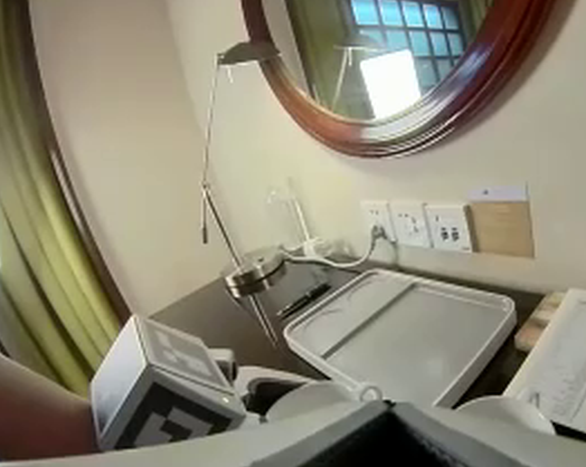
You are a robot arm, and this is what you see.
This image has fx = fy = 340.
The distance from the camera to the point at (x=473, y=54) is 35.8 cm.
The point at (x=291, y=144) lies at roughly 90.1 cm from the camera.
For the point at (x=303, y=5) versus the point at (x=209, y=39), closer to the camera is the point at (x=303, y=5).
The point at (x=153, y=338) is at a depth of 21.4 cm.
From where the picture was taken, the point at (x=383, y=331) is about 47.7 cm away.
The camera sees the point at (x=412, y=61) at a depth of 45.9 cm.
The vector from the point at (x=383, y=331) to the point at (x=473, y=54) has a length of 41.3 cm.
